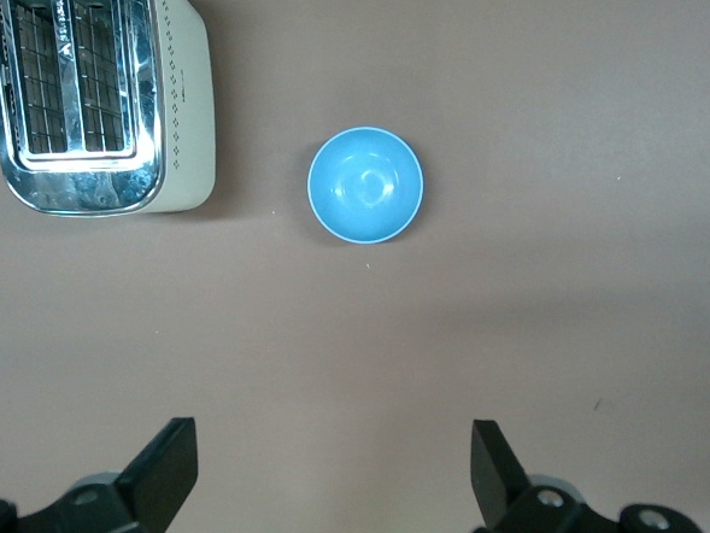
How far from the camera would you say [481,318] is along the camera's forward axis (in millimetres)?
601

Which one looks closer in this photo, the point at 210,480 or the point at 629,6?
the point at 629,6

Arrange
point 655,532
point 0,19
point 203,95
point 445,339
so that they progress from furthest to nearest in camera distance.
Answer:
point 445,339 > point 203,95 > point 0,19 > point 655,532

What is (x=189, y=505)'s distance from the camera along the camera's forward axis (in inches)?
25.15

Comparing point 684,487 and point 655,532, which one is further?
point 684,487

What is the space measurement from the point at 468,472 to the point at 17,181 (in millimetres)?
618

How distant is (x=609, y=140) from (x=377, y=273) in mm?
332

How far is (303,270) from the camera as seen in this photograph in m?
0.601

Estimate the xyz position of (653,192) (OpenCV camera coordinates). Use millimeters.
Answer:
(377, -94, 579)

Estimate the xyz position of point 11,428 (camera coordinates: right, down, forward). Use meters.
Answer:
(-0.463, 0.219, 0.630)

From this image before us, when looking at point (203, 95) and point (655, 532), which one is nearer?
point (655, 532)

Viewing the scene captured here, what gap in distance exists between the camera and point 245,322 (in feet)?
1.995

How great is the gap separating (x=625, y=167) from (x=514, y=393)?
0.321 m

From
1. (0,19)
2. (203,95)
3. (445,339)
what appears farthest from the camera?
(445,339)

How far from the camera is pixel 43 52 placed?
1.494 feet

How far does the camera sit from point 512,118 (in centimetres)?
57.5

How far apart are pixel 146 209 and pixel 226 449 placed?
346 mm

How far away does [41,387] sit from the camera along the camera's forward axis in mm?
623

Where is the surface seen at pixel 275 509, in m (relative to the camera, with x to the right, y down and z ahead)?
(-0.109, 0.333, 0.635)

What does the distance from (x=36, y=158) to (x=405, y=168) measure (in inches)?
14.79

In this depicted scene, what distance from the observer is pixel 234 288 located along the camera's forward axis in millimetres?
604

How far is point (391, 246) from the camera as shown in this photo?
1.958ft

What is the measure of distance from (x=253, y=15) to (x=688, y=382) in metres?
0.730
